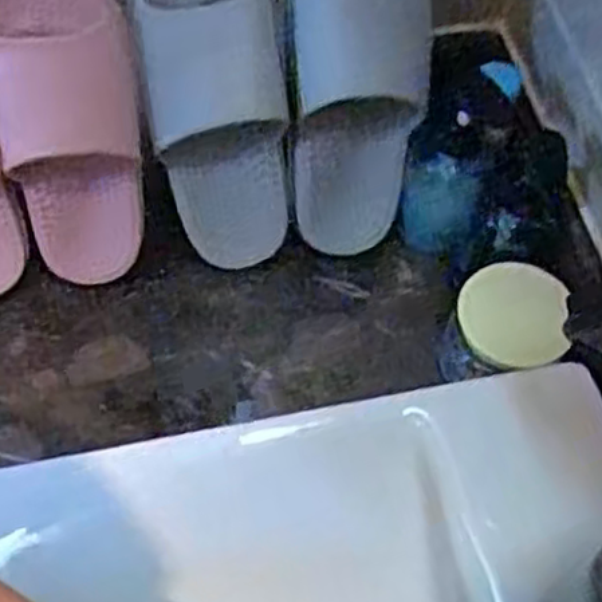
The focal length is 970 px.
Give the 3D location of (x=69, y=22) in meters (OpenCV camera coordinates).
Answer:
(-0.156, -0.187, 0.647)

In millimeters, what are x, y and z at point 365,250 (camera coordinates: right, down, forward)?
(53, -42, 801)

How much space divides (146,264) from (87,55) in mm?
191

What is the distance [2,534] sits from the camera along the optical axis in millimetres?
575

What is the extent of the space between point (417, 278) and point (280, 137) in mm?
159

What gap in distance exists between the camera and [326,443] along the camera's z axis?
61.1 centimetres

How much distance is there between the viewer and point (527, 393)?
61.7 centimetres

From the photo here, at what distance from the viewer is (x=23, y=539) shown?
579mm

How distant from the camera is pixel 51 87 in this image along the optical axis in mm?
649

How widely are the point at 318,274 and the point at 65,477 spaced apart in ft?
0.981

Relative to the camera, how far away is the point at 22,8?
2.106ft

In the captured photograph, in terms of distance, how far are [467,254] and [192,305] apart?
0.733 feet

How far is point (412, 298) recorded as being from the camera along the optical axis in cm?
78.4

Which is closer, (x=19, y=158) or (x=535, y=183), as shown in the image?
(x=19, y=158)

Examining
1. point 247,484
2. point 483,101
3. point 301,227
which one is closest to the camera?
point 247,484

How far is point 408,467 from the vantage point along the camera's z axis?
0.615 m

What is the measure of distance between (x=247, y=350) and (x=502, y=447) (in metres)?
0.239

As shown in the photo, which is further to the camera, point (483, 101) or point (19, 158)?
point (483, 101)

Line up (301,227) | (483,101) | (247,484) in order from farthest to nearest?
(301,227) → (483,101) → (247,484)

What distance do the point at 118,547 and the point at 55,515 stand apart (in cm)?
4.5

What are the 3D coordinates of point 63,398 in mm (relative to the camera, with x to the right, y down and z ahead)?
(-186, 77, 749)

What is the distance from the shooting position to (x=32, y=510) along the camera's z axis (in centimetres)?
58.0

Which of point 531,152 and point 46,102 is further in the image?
point 531,152
